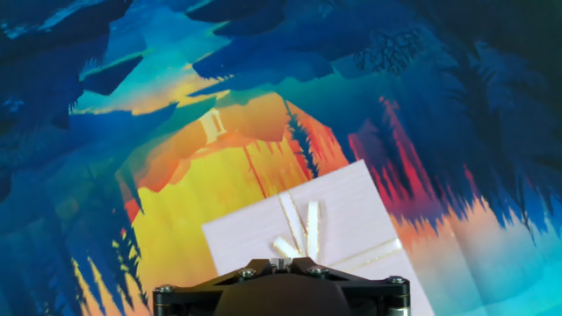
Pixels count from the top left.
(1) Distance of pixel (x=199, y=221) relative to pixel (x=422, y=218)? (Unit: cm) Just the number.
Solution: 23.5
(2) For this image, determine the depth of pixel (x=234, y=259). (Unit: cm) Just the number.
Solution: 32.8
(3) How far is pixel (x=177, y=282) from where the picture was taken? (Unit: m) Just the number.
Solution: 0.406
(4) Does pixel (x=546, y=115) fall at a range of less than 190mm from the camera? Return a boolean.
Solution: False
